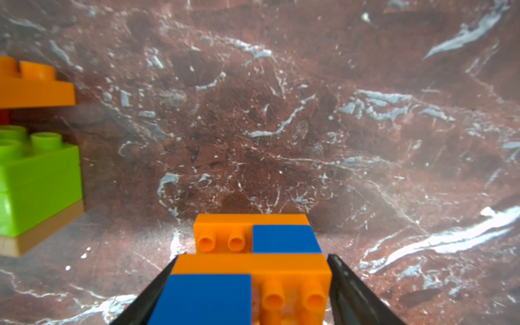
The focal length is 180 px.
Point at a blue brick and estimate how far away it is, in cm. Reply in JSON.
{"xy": [203, 299], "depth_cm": 6.2}
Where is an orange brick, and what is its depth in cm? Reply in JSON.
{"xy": [223, 231], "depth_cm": 9.9}
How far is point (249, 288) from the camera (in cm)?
6.6
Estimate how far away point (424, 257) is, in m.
0.120
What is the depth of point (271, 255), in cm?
7.9
